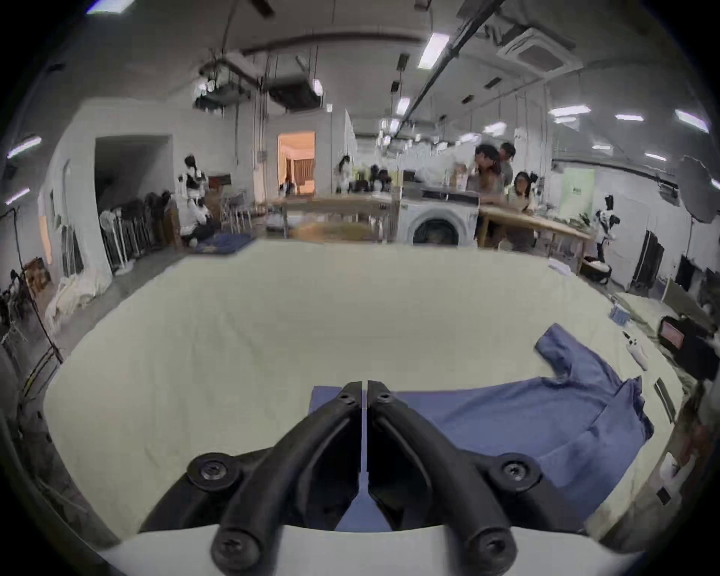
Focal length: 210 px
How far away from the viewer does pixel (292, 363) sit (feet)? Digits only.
1.0
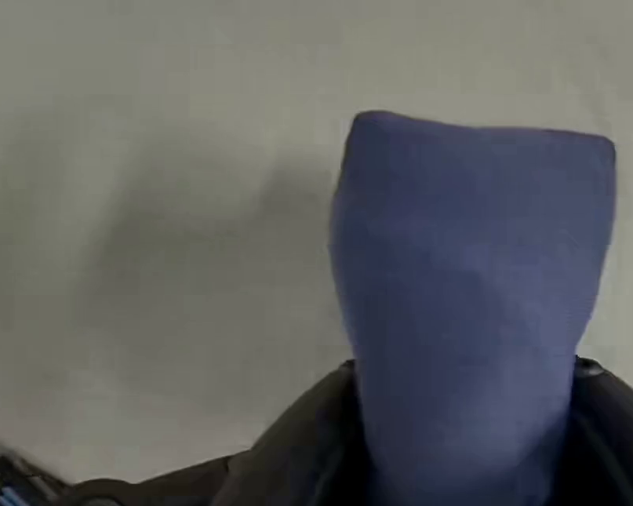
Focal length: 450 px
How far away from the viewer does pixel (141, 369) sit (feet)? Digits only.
0.7
